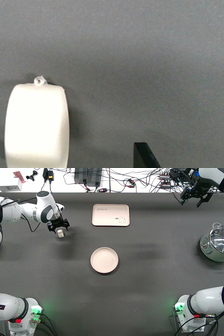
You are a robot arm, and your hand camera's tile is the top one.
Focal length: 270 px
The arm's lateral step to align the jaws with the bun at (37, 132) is 0.01 m to the left.
